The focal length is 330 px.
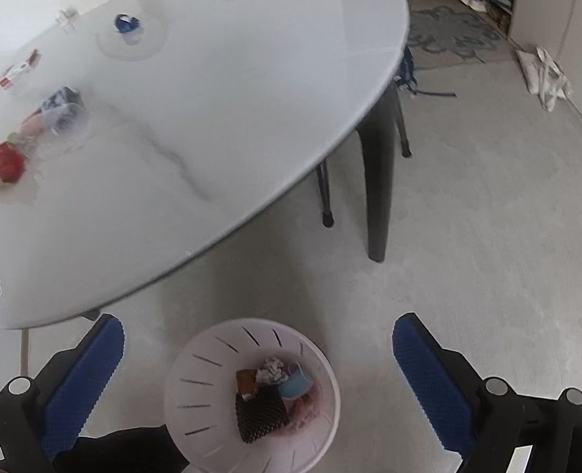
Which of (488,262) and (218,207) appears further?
(488,262)

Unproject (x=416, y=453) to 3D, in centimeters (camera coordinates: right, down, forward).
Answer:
(37.8, 62.1, 74.5)

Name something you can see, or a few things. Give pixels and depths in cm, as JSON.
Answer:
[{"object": "white table", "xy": [232, 87], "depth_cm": 35.2}, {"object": "blue-and-white wrapper", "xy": [61, 103], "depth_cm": 37.9}, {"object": "small red-and-white pack", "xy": [18, 71], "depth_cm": 60.5}, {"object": "pale pink waste bin", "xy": [200, 386], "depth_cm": 50.2}, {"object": "dark chair", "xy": [380, 193], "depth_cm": 68.6}, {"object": "red wrapper", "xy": [2, 159], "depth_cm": 34.1}]

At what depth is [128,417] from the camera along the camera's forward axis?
89.6 centimetres

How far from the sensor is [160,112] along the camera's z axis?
1.167ft

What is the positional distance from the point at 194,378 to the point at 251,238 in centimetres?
67.9

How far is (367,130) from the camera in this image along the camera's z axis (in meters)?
0.524

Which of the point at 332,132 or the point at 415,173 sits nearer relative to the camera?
the point at 332,132

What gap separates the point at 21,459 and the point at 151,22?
2.283 feet

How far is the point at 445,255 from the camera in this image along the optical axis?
0.991 metres

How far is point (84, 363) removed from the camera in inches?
3.05

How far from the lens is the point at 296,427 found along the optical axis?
20.99 inches

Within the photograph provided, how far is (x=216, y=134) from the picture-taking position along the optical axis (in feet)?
1.051

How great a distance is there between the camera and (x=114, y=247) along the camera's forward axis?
0.920 feet

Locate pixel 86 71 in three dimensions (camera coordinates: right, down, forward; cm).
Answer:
(-37.4, -30.9, 46.8)

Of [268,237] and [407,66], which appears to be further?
[407,66]

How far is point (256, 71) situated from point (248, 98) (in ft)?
0.172

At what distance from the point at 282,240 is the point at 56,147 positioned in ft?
2.642
